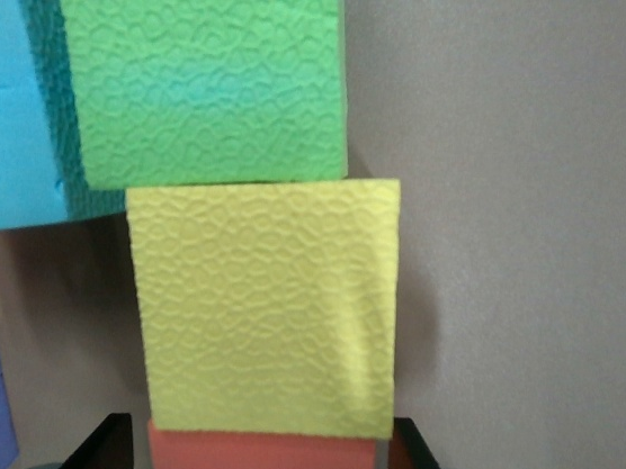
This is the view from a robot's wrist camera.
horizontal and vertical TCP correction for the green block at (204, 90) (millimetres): 7 left and 107 up
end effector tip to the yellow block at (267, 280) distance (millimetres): 92
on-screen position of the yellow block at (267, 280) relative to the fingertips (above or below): above
